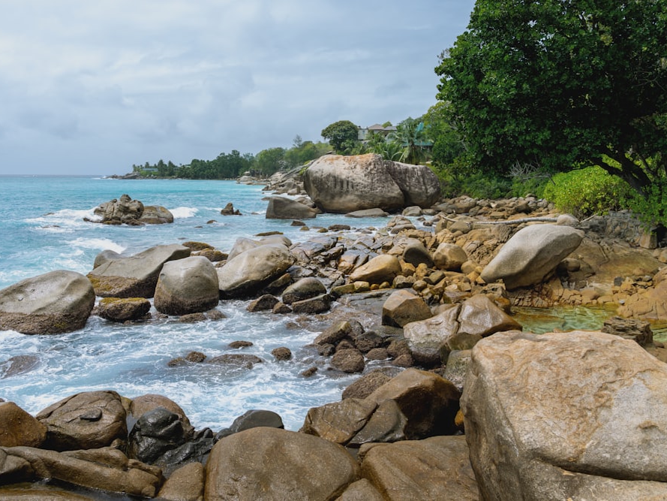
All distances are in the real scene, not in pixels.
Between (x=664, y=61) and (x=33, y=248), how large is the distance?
2330 centimetres

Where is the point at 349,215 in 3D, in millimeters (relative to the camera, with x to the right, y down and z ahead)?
(1036, -2328, 31479)

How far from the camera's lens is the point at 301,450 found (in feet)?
15.1

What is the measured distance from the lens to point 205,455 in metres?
5.57

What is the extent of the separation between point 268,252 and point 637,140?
10.9 meters

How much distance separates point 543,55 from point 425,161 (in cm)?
3726

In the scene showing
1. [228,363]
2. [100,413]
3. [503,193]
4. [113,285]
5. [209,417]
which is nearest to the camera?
[100,413]

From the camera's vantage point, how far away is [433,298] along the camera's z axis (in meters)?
11.8

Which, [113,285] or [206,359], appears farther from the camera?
[113,285]

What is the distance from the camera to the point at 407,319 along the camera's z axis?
10.00 metres

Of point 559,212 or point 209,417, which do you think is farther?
point 559,212

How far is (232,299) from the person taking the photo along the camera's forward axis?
41.8 feet

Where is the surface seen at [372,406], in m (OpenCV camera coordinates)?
(0.47, 1.86, 5.70)

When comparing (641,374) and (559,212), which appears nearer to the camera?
(641,374)

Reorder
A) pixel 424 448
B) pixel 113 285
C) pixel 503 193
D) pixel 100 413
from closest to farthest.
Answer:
pixel 424 448
pixel 100 413
pixel 113 285
pixel 503 193

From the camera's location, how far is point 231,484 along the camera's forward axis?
168 inches

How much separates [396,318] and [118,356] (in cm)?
554

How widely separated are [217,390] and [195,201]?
159 ft

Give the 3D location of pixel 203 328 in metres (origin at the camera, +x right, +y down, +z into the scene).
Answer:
(-2.88, 1.73, 10.54)

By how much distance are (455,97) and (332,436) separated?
39.8 ft

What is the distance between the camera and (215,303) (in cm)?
1206

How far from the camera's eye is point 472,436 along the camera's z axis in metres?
3.86

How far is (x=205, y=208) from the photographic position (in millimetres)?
42246
